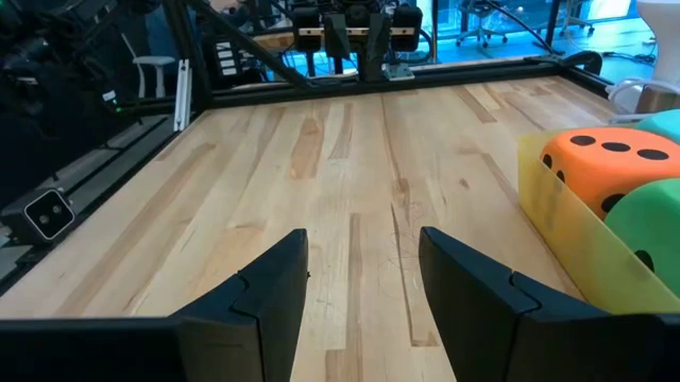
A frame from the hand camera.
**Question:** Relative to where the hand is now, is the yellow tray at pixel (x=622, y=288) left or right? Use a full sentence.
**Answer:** Measured against the claw, the yellow tray at pixel (x=622, y=288) lies right.

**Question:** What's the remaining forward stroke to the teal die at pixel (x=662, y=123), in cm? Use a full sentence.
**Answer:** For the fingertips to be even with the teal die at pixel (x=662, y=123), the arm must advance 17.3 centimetres.

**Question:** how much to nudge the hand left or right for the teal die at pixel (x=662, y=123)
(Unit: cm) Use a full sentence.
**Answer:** I need to move sideways to line up with the teal die at pixel (x=662, y=123), and the move is 24.1 centimetres to the right.

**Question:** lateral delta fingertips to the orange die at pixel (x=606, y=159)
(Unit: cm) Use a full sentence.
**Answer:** With respect to the gripper tips, the lateral displacement of the orange die at pixel (x=606, y=159) is 17.4 centimetres to the right.

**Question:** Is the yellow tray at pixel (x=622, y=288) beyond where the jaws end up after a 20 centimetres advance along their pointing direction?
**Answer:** Nope

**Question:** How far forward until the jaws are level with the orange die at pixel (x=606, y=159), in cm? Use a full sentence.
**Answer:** Projected onto the approach axis, the distance from the fingertips to the orange die at pixel (x=606, y=159) comes to 13.4 centimetres.

